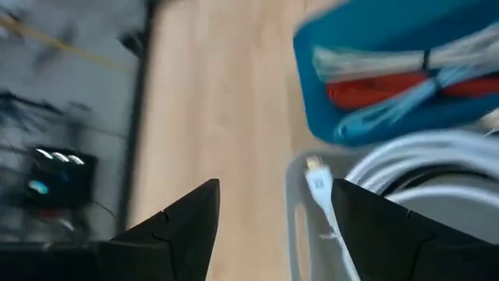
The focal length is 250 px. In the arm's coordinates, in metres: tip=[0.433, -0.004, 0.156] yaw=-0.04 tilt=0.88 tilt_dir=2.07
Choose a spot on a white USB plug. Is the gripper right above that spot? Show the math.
White USB plug: at (317, 181)
Going straight down, the gripper lands at: (352, 216)
Gap right in the picture ≈ -0.008 m
Gap up in the picture ≈ 0.021 m
Picture right, in the arm's axes = (cos(yaw), sin(yaw)) = (cos(-0.04), sin(-0.04)) = (0.999, -0.040)
Picture up, in the arm's axes = (-sin(yaw), cos(yaw)) = (0.040, 0.999)
Move = gap right · picture right + gap up · picture up = -0.008 · (0.999, -0.040) + 0.021 · (0.040, 0.999) = (-0.007, 0.021) m
New position = tip + move = (0.433, -0.004) + (-0.007, 0.021) = (0.426, 0.017) m
Distance to move = √((-0.007)² + 0.021²) = 0.022 m
Lined up (within 0.02 m)? 0.022 ≥ 0.02, so no
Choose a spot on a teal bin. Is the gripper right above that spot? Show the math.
Teal bin: at (375, 43)
Going straight down, the gripper lands at: (352, 216)
Gap right in the picture ≈ 0.050 m
Gap up in the picture ≈ 0.158 m
Picture right, in the arm's axes = (cos(yaw), sin(yaw)) = (cos(-0.04), sin(-0.04)) = (0.999, -0.040)
Picture up, in the arm's axes = (-sin(yaw), cos(yaw)) = (0.040, 0.999)
Move = gap right · picture right + gap up · picture up = 0.050 · (0.999, -0.040) + 0.158 · (0.040, 0.999) = (0.056, 0.156) m
New position = tip + move = (0.433, -0.004) + (0.056, 0.156) = (0.489, 0.152) m
Distance to move = √(0.056² + 0.156²) = 0.166 m
Lined up (within 0.02 m)? 0.166 ≥ 0.02, so no
